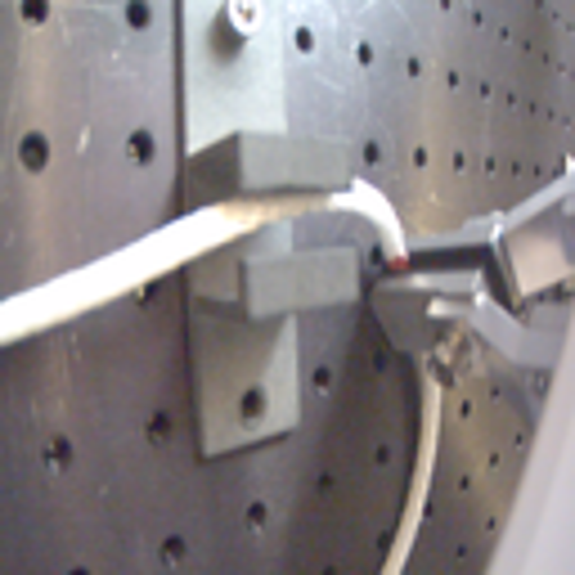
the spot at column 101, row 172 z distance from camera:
95 mm
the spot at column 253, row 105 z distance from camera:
114 mm
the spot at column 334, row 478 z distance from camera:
137 mm
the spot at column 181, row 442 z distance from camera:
108 mm
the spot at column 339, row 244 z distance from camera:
136 mm
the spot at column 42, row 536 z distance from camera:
88 mm
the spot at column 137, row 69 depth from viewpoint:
99 mm
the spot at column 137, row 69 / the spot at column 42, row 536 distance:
81 mm
